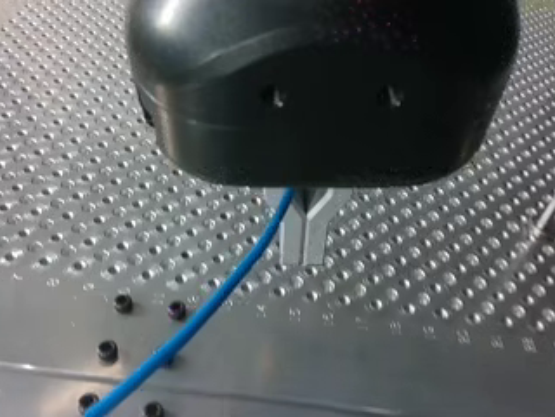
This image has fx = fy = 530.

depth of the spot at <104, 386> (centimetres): 25.7
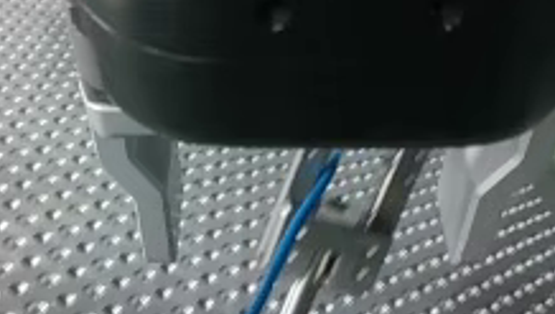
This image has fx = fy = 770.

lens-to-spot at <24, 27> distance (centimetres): 57.0
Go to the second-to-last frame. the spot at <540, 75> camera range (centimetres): 60.0
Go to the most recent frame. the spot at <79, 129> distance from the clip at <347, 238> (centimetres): 30.0
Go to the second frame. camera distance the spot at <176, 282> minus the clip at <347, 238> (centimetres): 16.3
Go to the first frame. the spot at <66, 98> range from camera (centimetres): 43.8
